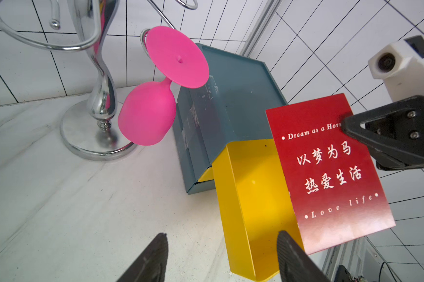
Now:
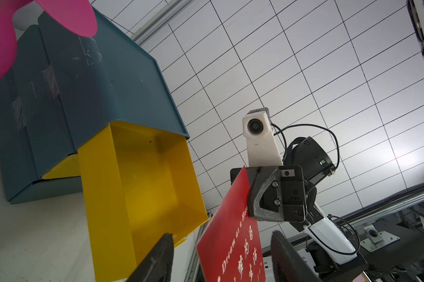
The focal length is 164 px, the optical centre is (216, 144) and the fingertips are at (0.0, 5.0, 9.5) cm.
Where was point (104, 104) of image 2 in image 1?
[222, 129]
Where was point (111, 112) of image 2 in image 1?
[227, 135]
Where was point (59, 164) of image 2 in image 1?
[204, 173]
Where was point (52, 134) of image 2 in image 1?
[199, 152]
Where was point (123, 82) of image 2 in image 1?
[235, 102]
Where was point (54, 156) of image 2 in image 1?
[201, 168]
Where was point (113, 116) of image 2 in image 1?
[228, 139]
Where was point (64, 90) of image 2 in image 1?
[201, 121]
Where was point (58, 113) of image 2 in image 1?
[199, 137]
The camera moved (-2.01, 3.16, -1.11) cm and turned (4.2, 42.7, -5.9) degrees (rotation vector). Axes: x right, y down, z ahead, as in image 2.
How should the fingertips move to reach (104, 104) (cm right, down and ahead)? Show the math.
In image 1: (222, 129)
Lens distortion: small
With the camera's turn undone = (222, 129) rotated by (-4.2, -42.7, 5.9) degrees = (78, 132)
Parallax in y = 132 − 104 = 28 px
Pixels from centre = 132 − 144 = -12 px
Depth = (focal length × move down − pixels from centre × move ahead) / parallax = (164 × 3.16 − (-12) × (-1.11)) / 28 = (518.24 − 13.32) / 28 = 504.92 / 28 = 18.0 cm
Right of the camera ≈ -12.4 cm
Down from the camera ≈ -4.2 cm
Offset = (right, down, depth) − fingertips = (-12.4, -4.2, 18.0) − (0.0, 5.0, 9.5) = (-12.4, -9.2, 8.5) cm
Between the fingers? no
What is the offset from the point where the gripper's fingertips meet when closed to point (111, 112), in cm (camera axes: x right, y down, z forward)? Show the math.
In image 1: (227, 135)
Lens distortion: small
With the camera's turn undone = (227, 135) rotated by (-4.2, -42.7, 5.9) degrees = (85, 141)
Parallax in y = 141 − 112 = 29 px
Pixels from centre = 141 − 144 = -3 px
Depth = (focal length × move down − pixels from centre × move ahead) / parallax = (164 × 3.16 − (-3) × (-1.11)) / 29 = (518.24 − 3.33) / 29 = 514.91 / 29 = 17.8 cm
Right of the camera ≈ -11.5 cm
Down from the camera ≈ -3.3 cm
Offset = (right, down, depth) − fingertips = (-11.5, -3.3, 17.8) − (0.0, 5.0, 9.5) = (-11.5, -8.3, 8.3) cm
Between the fingers? no
